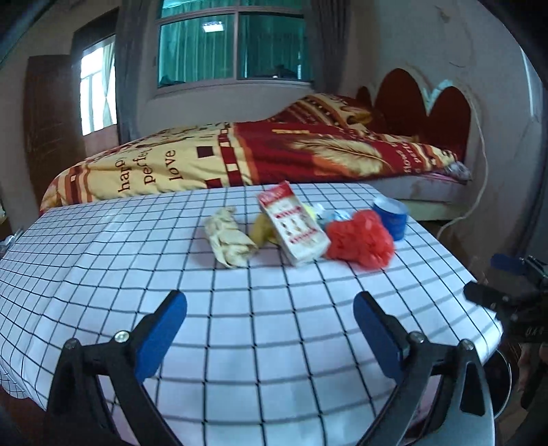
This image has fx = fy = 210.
The z-distance from the camera to the crumpled beige wrapper seen at column 229, row 242 is 273 millimeters.
Ranking the white checked cloth seen at column 239, row 343 and the blue cup seen at column 392, row 215 by depth, the farther comes out as the blue cup.
Going straight from the blue cup seen at column 392, row 215 to the crumpled beige wrapper seen at column 229, row 242 covers 257 millimeters.
The nearer to the camera, of the yellow scrap seen at column 261, row 231 and the red plastic bag seen at column 361, row 240, is the red plastic bag.
A straight line from the yellow scrap seen at column 261, row 231 to the white checked cloth seen at column 239, row 343 would be 162 millimeters long.
In this photo, of the spot at pixel column 96, row 219 and the spot at pixel column 196, row 78, the one closer to the camera is the spot at pixel column 96, row 219.
